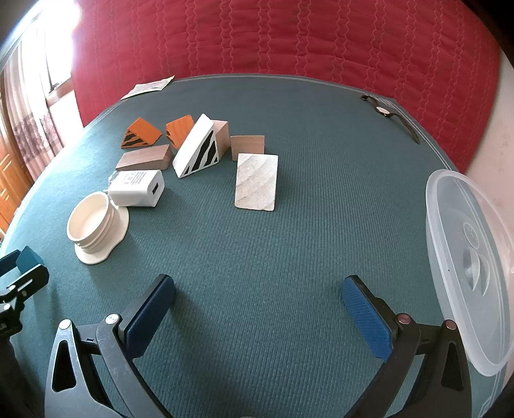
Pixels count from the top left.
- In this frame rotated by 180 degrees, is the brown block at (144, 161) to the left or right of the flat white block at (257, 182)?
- Right.
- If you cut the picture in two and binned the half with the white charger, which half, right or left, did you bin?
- Left.
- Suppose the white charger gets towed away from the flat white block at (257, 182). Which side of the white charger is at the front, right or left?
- Left.
